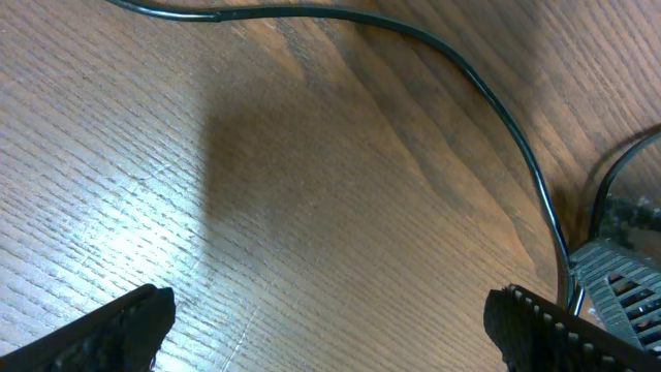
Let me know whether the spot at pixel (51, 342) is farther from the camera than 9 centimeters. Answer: nope
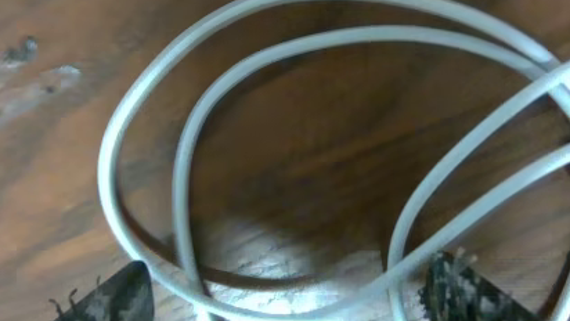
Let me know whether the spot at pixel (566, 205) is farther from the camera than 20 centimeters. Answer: nope
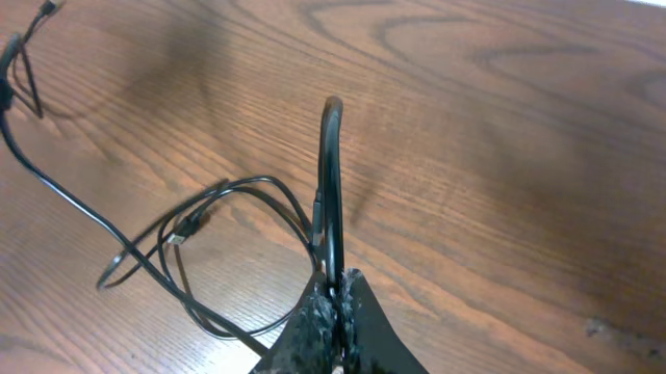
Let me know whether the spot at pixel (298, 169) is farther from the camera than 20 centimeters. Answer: yep
